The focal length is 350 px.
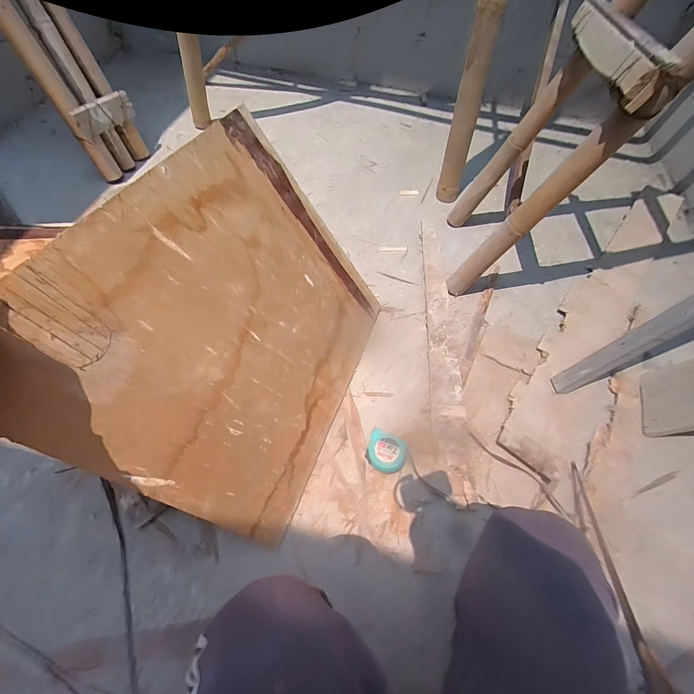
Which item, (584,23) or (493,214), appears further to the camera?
(493,214)

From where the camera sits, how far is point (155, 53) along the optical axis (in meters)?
1.688

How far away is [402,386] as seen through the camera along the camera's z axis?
807 mm

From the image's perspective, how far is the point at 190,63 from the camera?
1.185 meters

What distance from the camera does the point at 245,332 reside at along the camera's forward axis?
1.934 ft

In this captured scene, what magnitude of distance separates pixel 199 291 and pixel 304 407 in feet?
0.972

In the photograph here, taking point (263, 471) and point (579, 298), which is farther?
point (579, 298)

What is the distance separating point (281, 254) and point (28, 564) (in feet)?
2.254

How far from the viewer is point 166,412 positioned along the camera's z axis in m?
0.481

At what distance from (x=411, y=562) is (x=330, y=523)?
158 mm

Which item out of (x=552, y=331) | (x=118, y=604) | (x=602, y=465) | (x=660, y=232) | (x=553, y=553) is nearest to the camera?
(x=553, y=553)

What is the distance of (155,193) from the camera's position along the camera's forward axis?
0.476m

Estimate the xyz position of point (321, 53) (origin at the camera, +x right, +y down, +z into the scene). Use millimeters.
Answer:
(-117, -1361, 1589)

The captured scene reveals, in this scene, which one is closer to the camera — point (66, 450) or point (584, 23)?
point (66, 450)

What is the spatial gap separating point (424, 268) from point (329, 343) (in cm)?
41.7

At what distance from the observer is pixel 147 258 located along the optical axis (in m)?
0.465

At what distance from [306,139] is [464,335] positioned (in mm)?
1027

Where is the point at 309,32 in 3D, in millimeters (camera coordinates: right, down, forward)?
(-170, -1431, 1556)

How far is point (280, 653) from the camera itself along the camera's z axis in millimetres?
250

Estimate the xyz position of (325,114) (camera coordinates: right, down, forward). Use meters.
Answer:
(-0.094, -1.004, 1.484)

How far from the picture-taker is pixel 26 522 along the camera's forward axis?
0.626 metres

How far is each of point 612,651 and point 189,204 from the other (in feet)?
2.350

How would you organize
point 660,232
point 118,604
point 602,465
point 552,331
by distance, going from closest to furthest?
point 118,604
point 602,465
point 552,331
point 660,232
